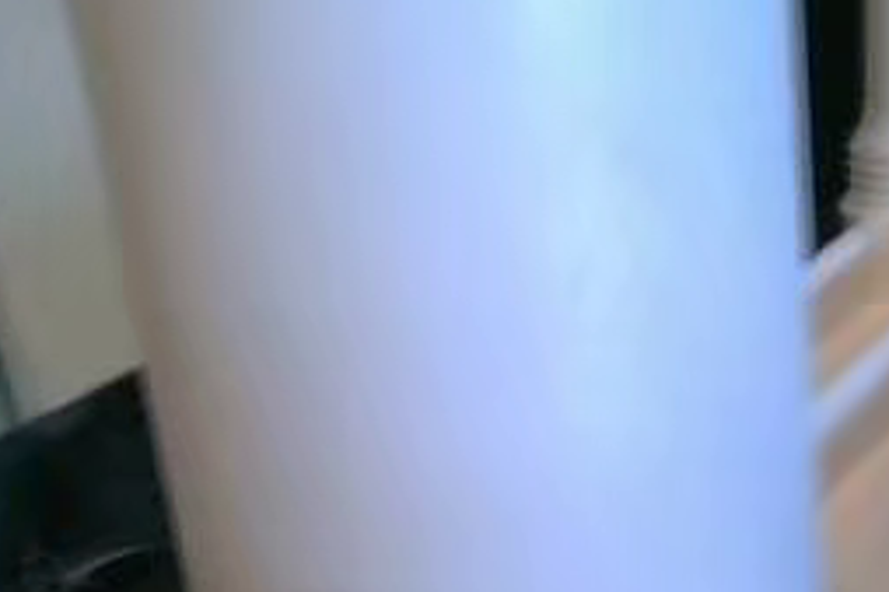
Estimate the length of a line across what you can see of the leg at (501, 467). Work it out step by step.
Actual span: about 3.6 cm
Edge pixels: (171, 505), (811, 433)
Span in pixels = sqrt((811 - 171)^2 + (505 - 433)^2) = 644 px
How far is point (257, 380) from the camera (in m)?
0.07
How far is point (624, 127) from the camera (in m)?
0.07
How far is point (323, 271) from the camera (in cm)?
6.6
